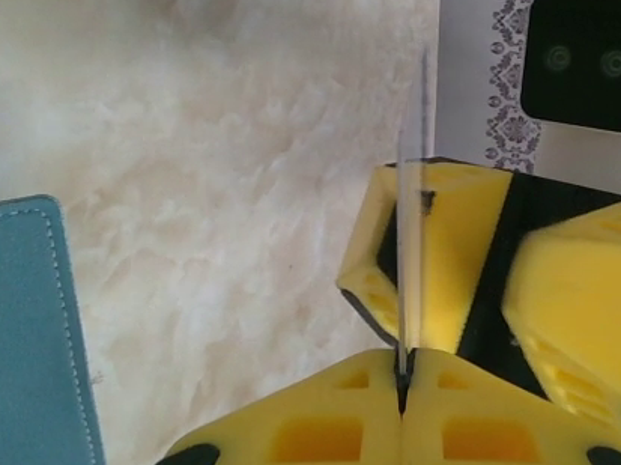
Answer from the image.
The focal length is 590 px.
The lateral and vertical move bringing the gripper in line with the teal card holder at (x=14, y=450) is 10 cm to the left and 7 cm down.
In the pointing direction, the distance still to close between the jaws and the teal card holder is 4 cm.
